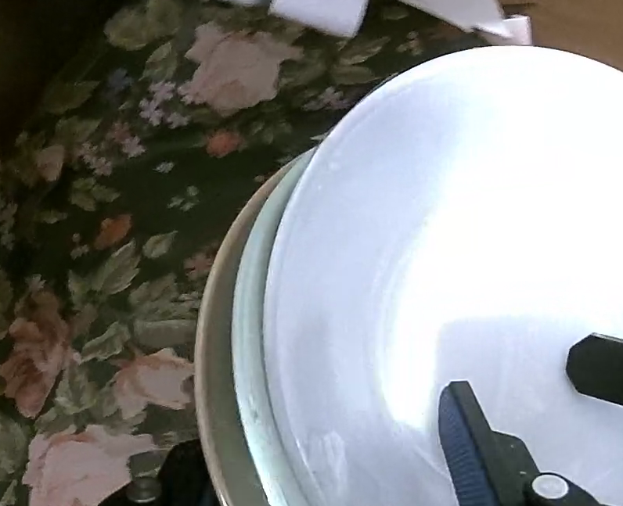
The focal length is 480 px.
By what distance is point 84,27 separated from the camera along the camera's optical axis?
0.226 m

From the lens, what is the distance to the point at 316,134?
0.309 m

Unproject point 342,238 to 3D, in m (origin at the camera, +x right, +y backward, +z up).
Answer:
(0.007, -0.115, 0.003)

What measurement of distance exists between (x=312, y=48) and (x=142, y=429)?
21.0cm

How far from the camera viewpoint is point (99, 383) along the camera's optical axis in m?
0.180

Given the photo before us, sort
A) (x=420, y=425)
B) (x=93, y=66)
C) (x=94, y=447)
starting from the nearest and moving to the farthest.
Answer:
1. (x=420, y=425)
2. (x=94, y=447)
3. (x=93, y=66)

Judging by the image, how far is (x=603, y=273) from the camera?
138 millimetres

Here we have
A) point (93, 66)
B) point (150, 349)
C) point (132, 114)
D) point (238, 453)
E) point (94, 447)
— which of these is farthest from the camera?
point (132, 114)

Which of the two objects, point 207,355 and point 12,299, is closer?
point 207,355

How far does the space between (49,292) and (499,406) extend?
0.203 metres

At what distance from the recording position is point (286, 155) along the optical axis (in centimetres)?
29.6

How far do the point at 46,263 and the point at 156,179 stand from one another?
3.17 inches

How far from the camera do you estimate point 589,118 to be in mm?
122

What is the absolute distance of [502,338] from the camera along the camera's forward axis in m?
0.136

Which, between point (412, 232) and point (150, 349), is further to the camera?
point (150, 349)

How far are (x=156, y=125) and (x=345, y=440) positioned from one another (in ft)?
0.751

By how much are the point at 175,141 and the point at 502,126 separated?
0.206 meters

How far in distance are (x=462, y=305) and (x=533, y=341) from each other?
27mm

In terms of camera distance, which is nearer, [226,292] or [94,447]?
[226,292]

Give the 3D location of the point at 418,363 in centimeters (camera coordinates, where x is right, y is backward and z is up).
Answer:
(3.0, -13.0, -3.1)

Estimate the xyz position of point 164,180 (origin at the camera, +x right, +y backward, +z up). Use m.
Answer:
(-0.084, -0.264, 0.042)

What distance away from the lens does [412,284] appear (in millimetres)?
134

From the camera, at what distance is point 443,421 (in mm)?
112
